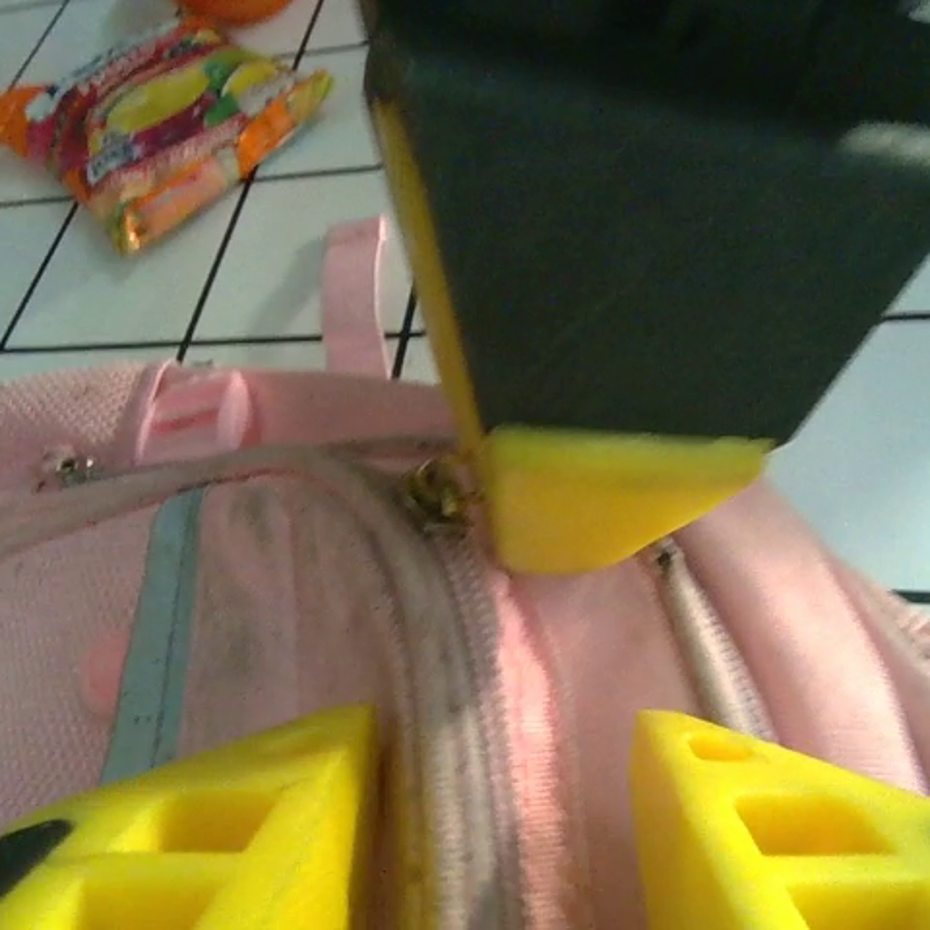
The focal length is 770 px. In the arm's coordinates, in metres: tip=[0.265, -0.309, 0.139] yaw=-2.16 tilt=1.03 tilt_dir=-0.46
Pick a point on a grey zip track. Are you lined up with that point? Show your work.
Grey zip track: at (438, 650)
Spot straight below the gripper: (503, 748)
Offset right in the image ≈ -0.008 m
Offset up in the image ≈ 0.012 m
Image right, in the arm's axes = (cos(yaw), sin(yaw)) = (cos(-2.16), sin(-2.16)) = (-0.556, -0.831)
Image up, in the arm's axes = (-sin(yaw), cos(yaw)) = (0.831, -0.556)
Move = offset right × image right + offset up × image up = -0.008 × (-0.556, -0.831) + 0.012 × (0.831, -0.556) = (0.014, 0.000) m
Goal = tip + move = (0.265, -0.309) + (0.014, 0.000) = (0.279, -0.309) m
Distance to move = √(0.014² + 0.000²) = 0.014 m
Lined up (within 0.02 m)? 0.014 < 0.02, so yes
